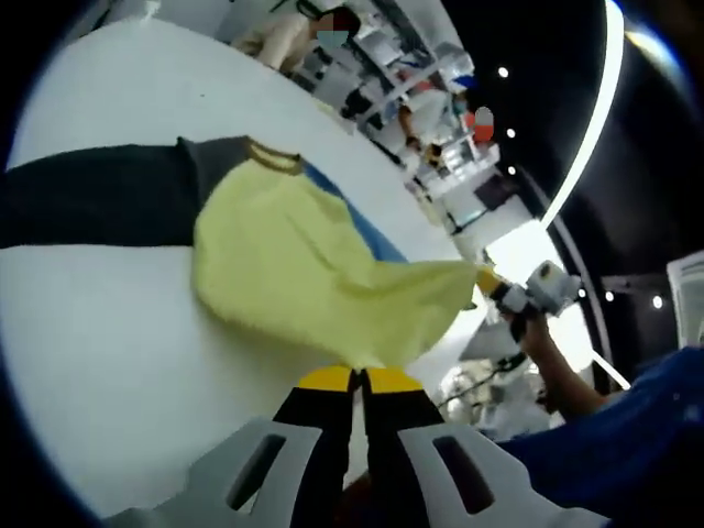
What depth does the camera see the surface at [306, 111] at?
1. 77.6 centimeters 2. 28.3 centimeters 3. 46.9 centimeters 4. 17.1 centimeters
3
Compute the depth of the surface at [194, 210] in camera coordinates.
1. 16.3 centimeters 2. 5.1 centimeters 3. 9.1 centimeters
1
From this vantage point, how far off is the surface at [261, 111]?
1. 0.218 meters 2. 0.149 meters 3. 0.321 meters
3
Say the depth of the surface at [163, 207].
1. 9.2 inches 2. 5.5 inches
2
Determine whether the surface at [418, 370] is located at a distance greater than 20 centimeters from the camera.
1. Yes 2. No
1
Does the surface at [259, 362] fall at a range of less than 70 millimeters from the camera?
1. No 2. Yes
1
